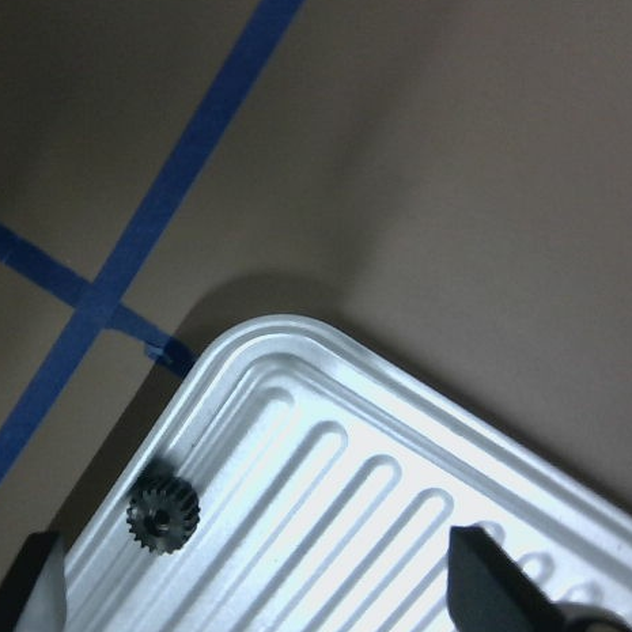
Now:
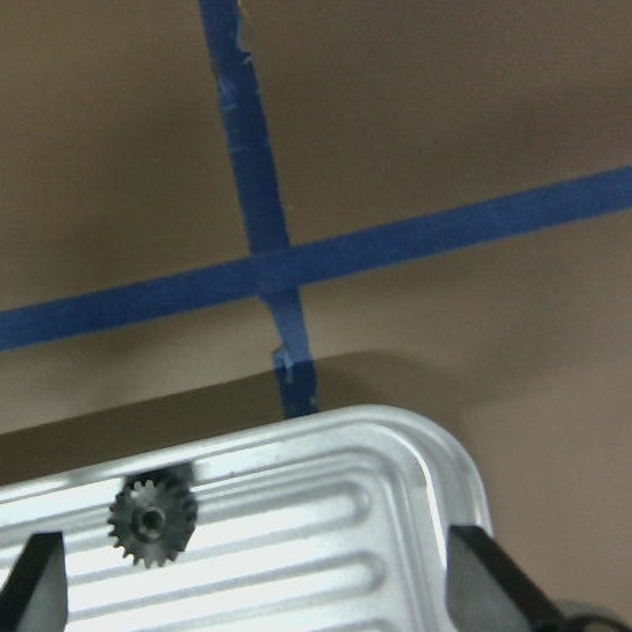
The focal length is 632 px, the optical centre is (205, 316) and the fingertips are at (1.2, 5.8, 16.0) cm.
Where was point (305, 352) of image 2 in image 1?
[163, 336]
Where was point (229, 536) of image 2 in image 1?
[225, 488]
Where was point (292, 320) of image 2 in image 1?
[137, 324]
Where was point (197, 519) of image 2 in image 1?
[196, 492]
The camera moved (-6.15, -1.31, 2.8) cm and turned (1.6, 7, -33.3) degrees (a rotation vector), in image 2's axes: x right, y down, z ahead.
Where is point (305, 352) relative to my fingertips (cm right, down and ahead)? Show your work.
Match in image 1: (163, 336)
Lens distortion: small
Without the rotation = (163, 336) rotated by (-1.6, -7, 33.3) degrees = (79, 304)
Disparity in x = 79 - 305 = -226 px
Pixels from centre = 79 - 205 = -126 px
Depth = (focal length · move right - pixels from centre · move ahead) / disparity = (632 · (-6.15) - (-126) · 2.8) / (-226) = (-3886.8 - (-352.8)) / (-226) = -3534 / (-226) = 15.6 cm
Right of the camera = (x - centre x) · depth / focal length = (305 - 205) · 15.6 / 632 = 2.5 cm
Down from the camera = (y - centre y) · depth / focal length = (352 - 316) · 15.6 / 632 = 0.9 cm
Offset = (right, down, depth) - fingertips = (2.5, 0.9, 15.6) - (1.2, 5.8, 16.0) = (1.3, -4.9, -0.4) cm
Between the fingers? no
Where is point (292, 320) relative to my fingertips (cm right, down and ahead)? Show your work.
Match in image 1: (137, 324)
Lens distortion: small
Without the rotation = (137, 324) rotated by (-1.6, -7, 33.3) degrees = (64, 279)
Disparity in x = 64 - 292 = -228 px
Pixels from centre = 64 - 205 = -141 px
Depth = (focal length · move right - pixels from centre · move ahead) / disparity = (632 · (-6.15) - (-141) · 2.8) / (-228) = (-3886.8 - (-394.8)) / (-228) = -3492 / (-228) = 15.3 cm
Right of the camera = (x - centre x) · depth / focal length = (292 - 205) · 15.3 / 632 = 2.1 cm
Down from the camera = (y - centre y) · depth / focal length = (320 - 316) · 15.3 / 632 = 0.1 cm
Offset = (right, down, depth) - fingertips = (2.1, 0.1, 15.3) - (1.2, 5.8, 16.0) = (0.9, -5.7, -0.7) cm
Between the fingers? no
